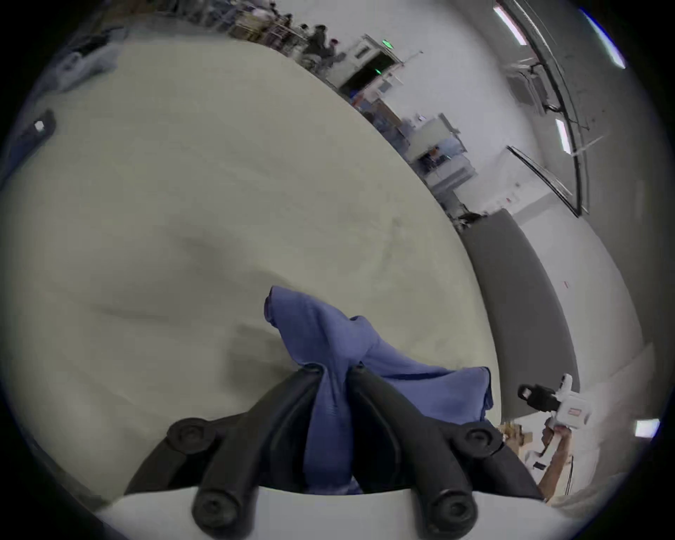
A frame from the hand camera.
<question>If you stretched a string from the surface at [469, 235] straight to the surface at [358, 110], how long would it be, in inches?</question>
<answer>231.2 in.</answer>
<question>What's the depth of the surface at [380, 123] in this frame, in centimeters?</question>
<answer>496.9 cm.</answer>
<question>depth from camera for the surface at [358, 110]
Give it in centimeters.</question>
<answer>489.2 cm.</answer>
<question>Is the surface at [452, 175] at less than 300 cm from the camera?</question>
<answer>Nope.</answer>
